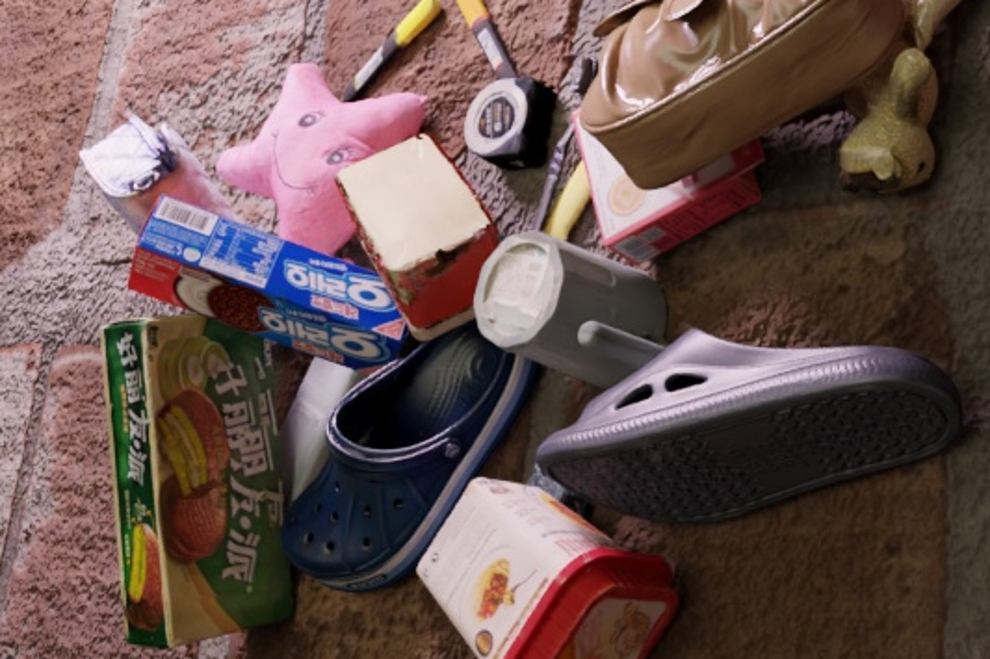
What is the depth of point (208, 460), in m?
1.238
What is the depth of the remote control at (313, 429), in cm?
132.2
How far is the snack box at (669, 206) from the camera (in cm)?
113.8
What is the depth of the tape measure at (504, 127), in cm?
127.2
